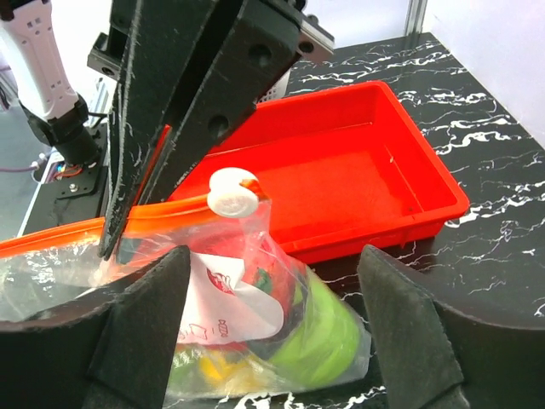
<question>Please report the distance between the lens and the surface at column 383, row 240. A rough figure will do. Reply in plain English.</question>
<answer>The distance between the lens and the surface at column 383, row 240 is 43 cm.</answer>
<question>please estimate depth for the surface at column 370, row 61
A rough figure will do. Reply in plain English.</question>
<answer>The estimated depth of the surface at column 370, row 61 from the camera is 74 cm.</answer>
<question>What's the camera's distance to the surface at column 408, row 165? A rough figure will do. Reply in plain English.</question>
<answer>The z-distance from the camera to the surface at column 408, row 165 is 50 cm.</answer>
